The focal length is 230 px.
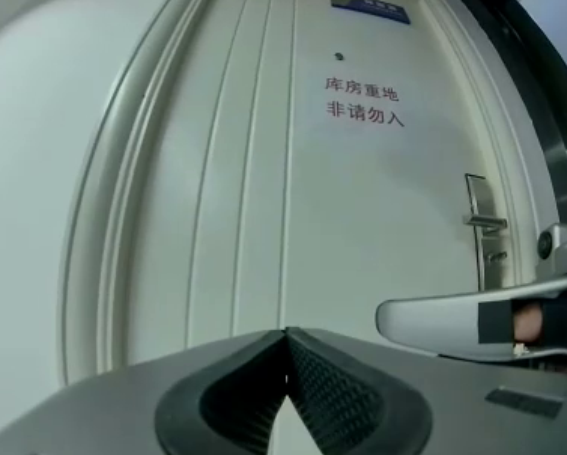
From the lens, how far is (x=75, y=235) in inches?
12.00

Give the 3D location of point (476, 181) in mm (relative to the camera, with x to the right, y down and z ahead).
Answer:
(447, -104, 431)

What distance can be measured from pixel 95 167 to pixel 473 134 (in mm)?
848

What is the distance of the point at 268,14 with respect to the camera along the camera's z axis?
0.504 metres

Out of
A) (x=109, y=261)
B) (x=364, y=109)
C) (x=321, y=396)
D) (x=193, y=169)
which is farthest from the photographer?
(x=364, y=109)

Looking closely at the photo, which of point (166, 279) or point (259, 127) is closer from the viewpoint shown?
point (166, 279)

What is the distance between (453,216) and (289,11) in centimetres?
70.5

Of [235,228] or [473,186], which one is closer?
[235,228]

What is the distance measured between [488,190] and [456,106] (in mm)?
243

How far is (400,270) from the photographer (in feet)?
1.269

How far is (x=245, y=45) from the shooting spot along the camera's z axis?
1.544 ft

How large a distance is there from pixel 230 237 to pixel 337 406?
0.329 m

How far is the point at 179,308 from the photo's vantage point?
34.7 cm

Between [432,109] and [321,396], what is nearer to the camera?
[321,396]

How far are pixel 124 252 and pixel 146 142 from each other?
0.696 feet

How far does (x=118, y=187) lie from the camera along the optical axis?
348 millimetres

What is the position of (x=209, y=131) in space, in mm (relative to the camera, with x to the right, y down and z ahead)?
(-145, -188, 415)

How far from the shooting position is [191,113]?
422 mm

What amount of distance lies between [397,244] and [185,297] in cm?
38.5

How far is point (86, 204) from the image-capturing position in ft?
1.048

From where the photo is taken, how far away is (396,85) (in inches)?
18.66

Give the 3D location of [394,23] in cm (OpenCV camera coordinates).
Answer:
(36.1, -65.3, 53.6)

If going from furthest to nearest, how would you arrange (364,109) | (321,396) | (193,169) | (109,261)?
(364,109), (193,169), (109,261), (321,396)
